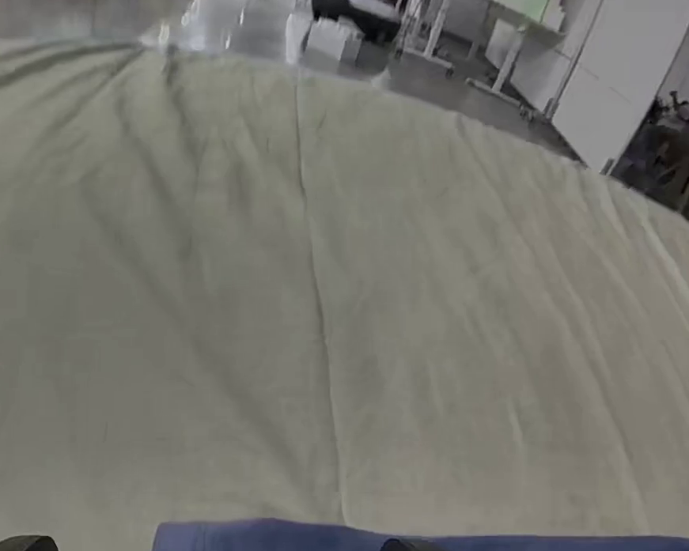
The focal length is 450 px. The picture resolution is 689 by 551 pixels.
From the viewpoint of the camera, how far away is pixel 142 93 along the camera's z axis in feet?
1.66

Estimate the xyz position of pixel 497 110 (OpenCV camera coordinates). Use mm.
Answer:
(1243, -1289, 3351)

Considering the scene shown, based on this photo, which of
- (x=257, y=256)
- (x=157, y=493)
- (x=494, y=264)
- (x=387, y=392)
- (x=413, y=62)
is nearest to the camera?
(x=157, y=493)

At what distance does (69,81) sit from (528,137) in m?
3.11

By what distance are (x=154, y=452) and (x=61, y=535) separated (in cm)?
5.6

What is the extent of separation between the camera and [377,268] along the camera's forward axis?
338 mm

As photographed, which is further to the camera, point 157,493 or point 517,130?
point 517,130

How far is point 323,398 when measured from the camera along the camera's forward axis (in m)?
0.23

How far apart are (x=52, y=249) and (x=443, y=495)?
279mm

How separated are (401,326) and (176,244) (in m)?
0.16

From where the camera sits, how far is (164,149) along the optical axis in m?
0.40

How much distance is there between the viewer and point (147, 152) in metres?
0.39

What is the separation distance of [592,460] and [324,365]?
193mm

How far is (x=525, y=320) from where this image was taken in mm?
351

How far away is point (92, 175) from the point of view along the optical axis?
1.096 feet

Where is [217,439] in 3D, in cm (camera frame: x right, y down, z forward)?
(-5.7, 7.6, 19.1)

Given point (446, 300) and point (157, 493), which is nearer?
point (157, 493)

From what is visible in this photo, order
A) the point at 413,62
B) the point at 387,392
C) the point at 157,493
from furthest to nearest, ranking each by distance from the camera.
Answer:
the point at 413,62, the point at 387,392, the point at 157,493

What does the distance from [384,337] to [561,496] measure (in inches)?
5.76

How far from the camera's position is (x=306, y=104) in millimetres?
597

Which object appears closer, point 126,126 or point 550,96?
point 126,126

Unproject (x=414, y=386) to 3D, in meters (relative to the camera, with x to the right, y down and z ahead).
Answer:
(0.042, 0.063, 0.258)

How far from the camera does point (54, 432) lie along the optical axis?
0.16 m
